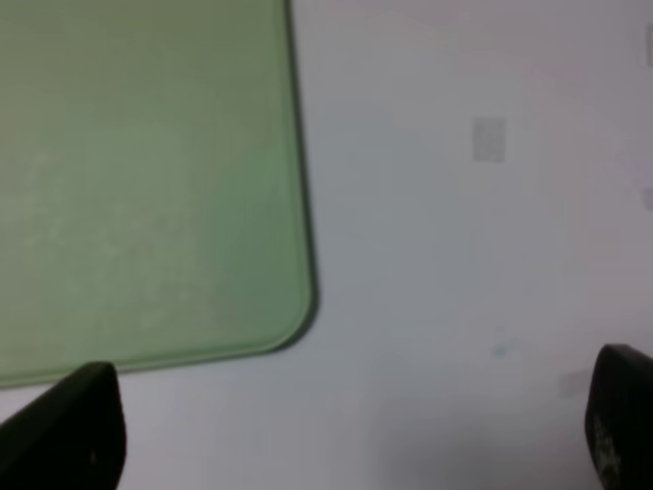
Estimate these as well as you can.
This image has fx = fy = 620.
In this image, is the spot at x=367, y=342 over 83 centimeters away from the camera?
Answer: no
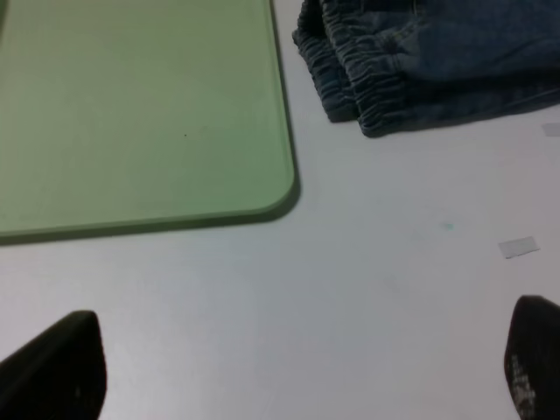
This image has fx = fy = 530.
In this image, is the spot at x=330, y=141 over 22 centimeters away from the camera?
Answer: yes
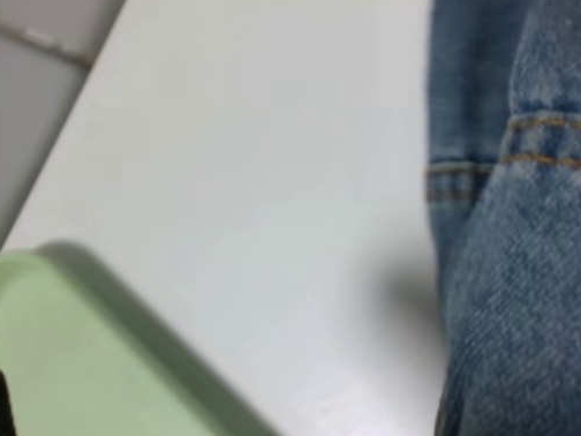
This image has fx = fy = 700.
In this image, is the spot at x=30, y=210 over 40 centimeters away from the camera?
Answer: no
